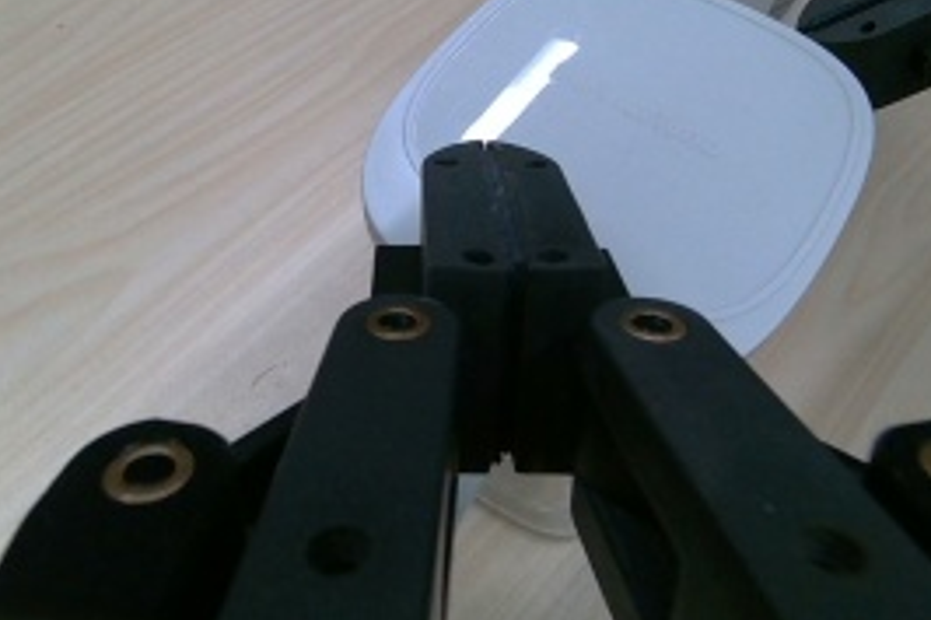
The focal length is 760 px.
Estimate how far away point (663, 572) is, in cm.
6.7
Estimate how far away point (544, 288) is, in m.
0.082
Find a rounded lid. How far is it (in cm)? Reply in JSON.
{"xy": [638, 141], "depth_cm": 12.0}
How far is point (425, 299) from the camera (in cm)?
7.9
